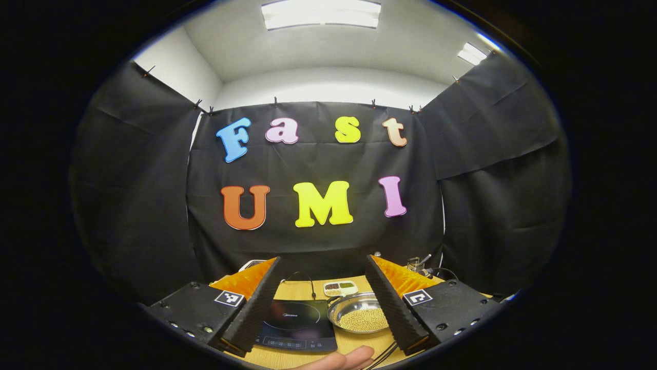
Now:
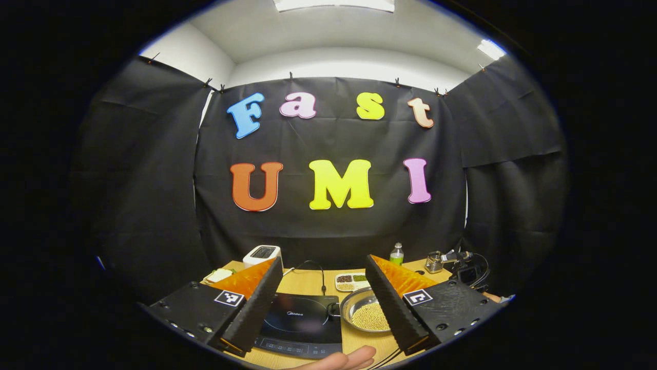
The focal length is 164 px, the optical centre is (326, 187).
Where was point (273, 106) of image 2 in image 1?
[259, 131]
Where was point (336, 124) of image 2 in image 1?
[317, 148]
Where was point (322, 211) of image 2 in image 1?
[306, 228]
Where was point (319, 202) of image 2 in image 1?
[304, 220]
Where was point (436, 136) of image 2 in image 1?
[409, 154]
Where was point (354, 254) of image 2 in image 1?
[339, 264]
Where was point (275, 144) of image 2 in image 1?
[262, 168]
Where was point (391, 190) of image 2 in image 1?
[369, 206]
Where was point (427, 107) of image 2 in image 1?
[401, 126]
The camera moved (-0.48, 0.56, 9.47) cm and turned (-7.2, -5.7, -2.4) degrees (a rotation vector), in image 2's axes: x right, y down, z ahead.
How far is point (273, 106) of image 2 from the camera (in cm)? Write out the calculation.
Match in image 1: (259, 131)
Lens distortion: too large to triangulate
Depth ≈ 87.1 cm
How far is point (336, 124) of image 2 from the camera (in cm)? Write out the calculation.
Match in image 1: (317, 148)
Lens distortion: too large to triangulate
Depth ≈ 87.7 cm
